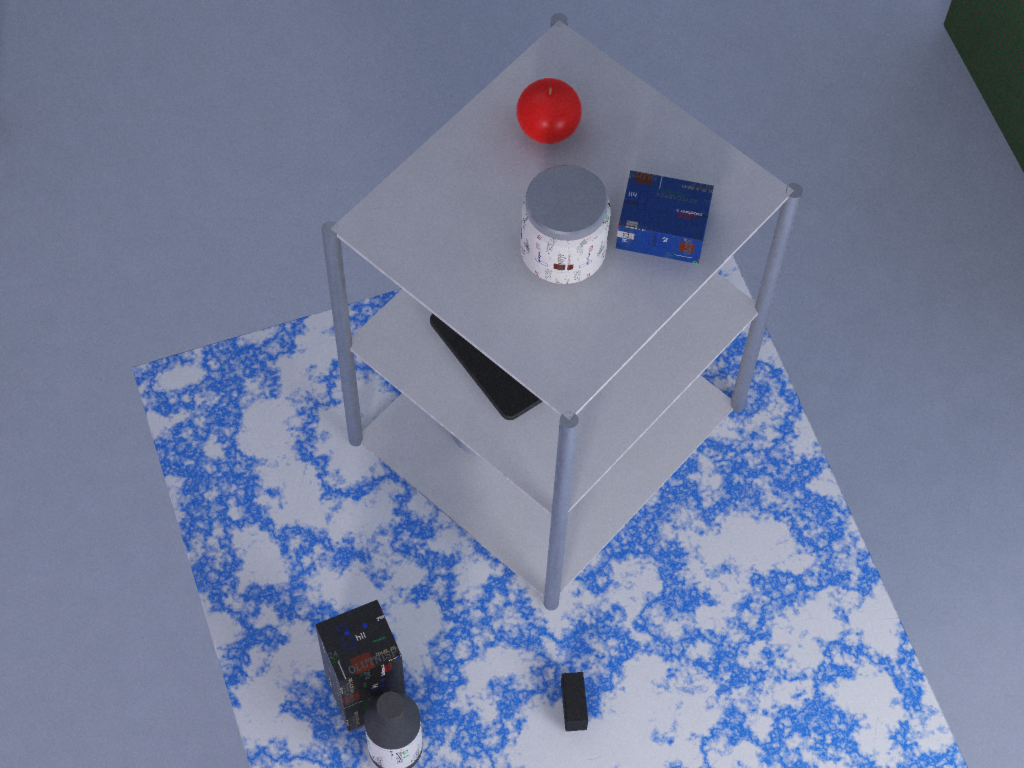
(1) How wide does the hand have to open to take the jar?
Solution: That'd be about 0.3 ft.
(2) how long is the thing, the jar
Solution: 0.4 ft or so.
(3) Planning a pinch grasp on the box at pixel 664,217: how wide is it?
Solution: My estimate is 0.3 ft.
(4) I'm wondering how far the block at pixel 574,701 is from the jar at pixel 565,224.
Solution: Just about 2.1 ft.
(5) Need depth of the bottle from the camera.
Solution: 7.2 ft, roughly.
